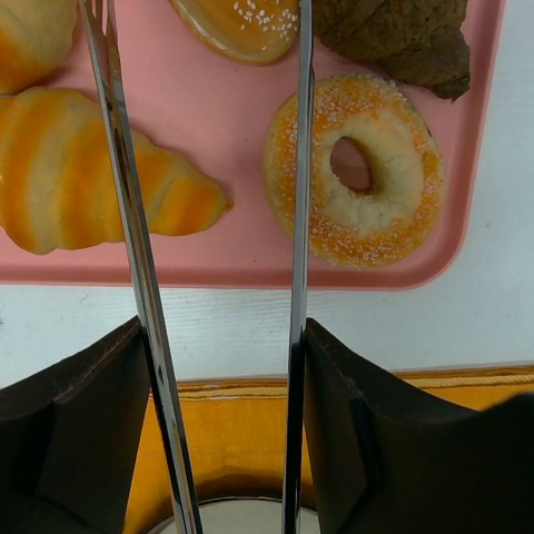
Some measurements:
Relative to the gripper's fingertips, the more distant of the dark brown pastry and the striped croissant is the dark brown pastry.
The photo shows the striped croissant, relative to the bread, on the left.
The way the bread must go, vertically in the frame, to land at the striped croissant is down.
